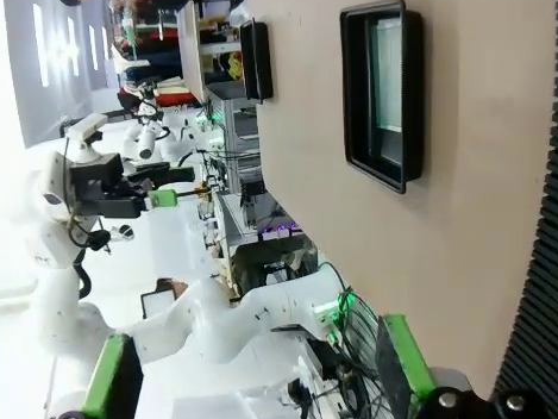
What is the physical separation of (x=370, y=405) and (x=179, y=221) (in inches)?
81.88

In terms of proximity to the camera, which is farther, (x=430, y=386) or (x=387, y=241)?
(x=387, y=241)

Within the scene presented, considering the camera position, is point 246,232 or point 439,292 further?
point 246,232

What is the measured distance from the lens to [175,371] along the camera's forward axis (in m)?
3.185

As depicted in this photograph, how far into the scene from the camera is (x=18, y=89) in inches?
141.47

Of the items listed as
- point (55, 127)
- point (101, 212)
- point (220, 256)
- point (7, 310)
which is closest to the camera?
point (101, 212)

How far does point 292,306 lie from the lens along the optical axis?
1.048 m

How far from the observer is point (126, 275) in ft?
11.301

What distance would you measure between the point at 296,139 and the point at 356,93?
322mm

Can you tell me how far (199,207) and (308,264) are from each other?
105.5cm

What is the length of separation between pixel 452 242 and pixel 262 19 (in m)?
0.695

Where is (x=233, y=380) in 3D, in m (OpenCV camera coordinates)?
(-0.345, 1.300, 3.102)

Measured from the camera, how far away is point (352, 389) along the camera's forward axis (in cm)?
110.0

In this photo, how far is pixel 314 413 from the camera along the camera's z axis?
1.284 meters

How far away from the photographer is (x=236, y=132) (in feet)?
8.339

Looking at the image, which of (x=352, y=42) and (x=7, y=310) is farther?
(x=7, y=310)

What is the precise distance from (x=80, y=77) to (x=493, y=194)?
689.5 cm

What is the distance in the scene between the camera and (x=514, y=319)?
1.033 feet

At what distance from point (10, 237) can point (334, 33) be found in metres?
4.460

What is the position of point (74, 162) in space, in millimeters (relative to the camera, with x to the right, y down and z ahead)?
(-292, -68, 567)

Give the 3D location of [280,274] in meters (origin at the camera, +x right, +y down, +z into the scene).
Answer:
(0.010, 0.546, 3.609)

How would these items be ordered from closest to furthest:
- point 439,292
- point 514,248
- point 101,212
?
point 514,248
point 439,292
point 101,212

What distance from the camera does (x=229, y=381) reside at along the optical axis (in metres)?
3.104
